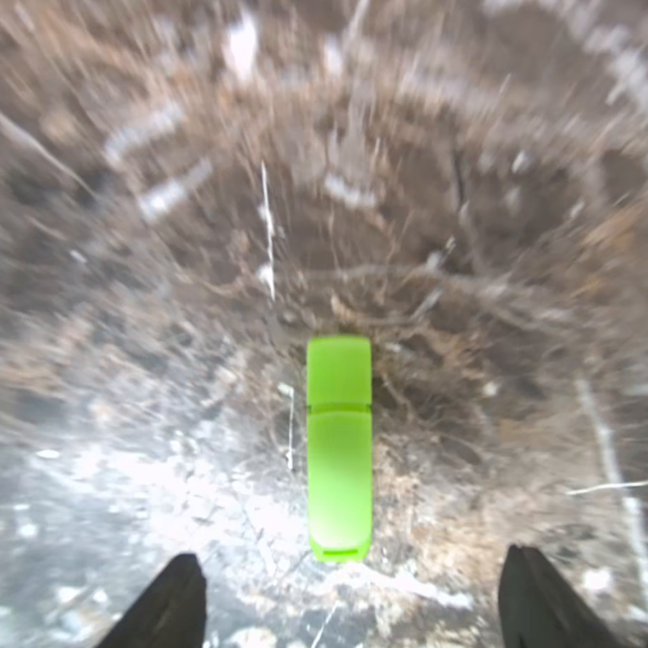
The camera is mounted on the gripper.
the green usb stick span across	1.8 centimetres
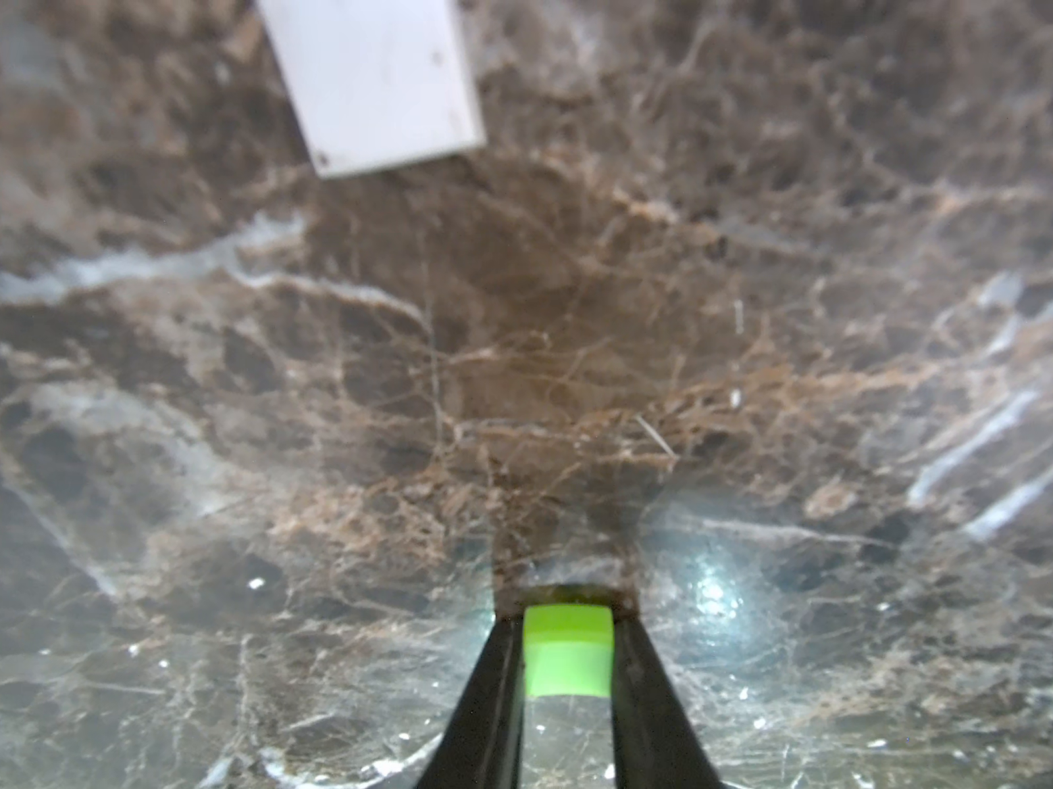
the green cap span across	1.7 centimetres
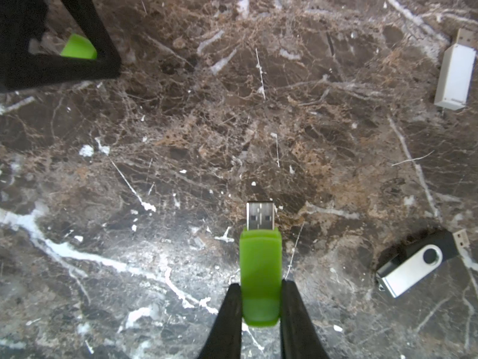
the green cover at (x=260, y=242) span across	1.8 centimetres
